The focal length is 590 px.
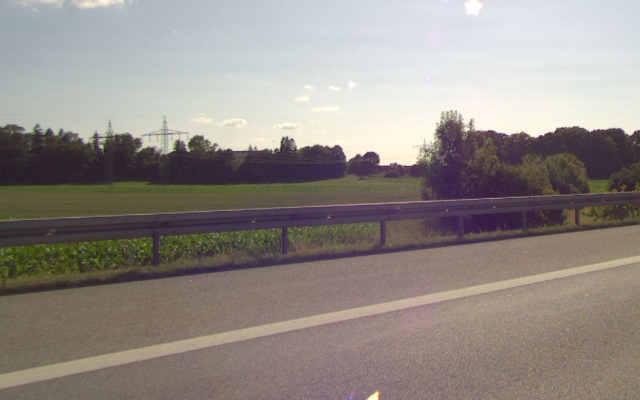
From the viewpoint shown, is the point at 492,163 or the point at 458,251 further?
the point at 492,163

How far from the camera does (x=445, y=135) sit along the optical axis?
40777mm

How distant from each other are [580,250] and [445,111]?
32.9 m

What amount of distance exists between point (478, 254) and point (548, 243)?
1947mm

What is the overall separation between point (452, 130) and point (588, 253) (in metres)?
32.6

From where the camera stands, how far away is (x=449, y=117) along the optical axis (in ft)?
135

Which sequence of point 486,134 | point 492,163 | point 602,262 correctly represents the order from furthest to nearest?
point 486,134 → point 492,163 → point 602,262

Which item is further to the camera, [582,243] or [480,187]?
[480,187]

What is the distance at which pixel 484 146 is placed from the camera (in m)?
41.6

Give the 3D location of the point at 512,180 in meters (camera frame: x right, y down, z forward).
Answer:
(14.04, -1.30, 40.95)

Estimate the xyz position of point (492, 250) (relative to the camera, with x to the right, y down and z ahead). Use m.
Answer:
(2.89, 0.81, 9.50)

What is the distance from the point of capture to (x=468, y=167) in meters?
44.5

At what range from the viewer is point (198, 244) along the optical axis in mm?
24657

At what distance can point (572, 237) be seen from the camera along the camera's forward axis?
36.2ft

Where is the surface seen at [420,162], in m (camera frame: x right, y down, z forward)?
(7.55, -2.62, 42.56)

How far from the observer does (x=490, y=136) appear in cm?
4502

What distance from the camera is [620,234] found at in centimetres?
1124

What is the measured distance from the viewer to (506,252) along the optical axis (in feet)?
30.8

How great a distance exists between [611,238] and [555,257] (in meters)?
2.86

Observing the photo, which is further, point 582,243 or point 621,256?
point 582,243

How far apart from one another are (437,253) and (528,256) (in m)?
1.42

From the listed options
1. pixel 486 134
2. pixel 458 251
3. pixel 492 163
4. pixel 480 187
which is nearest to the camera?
pixel 458 251

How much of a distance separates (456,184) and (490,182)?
366 cm
